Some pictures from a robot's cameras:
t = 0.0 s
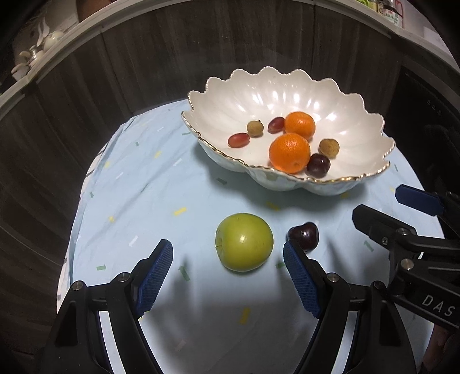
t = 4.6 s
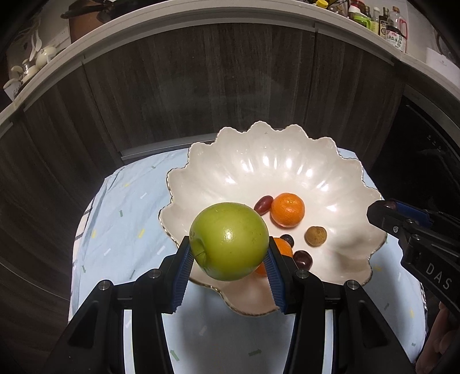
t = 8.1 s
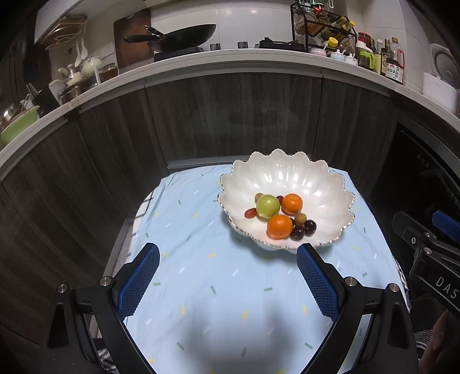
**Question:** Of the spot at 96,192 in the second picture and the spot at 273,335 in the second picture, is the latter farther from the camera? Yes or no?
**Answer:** no

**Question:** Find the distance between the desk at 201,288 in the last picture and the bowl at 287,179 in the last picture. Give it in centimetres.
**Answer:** approx. 32.8 centimetres

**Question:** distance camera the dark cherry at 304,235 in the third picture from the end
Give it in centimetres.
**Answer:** approx. 14.2 centimetres

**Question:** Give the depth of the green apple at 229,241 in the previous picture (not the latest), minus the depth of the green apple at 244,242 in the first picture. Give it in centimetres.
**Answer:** -3.8 centimetres

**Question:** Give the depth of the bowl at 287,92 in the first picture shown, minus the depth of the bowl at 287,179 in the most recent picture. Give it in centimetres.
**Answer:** -15.7 centimetres

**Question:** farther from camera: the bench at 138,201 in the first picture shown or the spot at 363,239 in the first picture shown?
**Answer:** the bench at 138,201 in the first picture shown

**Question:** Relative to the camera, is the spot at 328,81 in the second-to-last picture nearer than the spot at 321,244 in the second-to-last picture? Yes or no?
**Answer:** no

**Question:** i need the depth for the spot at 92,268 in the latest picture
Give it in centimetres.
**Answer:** approx. 58.5 centimetres

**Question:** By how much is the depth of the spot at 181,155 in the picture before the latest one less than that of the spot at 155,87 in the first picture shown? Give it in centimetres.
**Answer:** 8.1 centimetres

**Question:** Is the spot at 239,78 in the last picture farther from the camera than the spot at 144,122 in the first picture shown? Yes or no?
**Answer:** yes

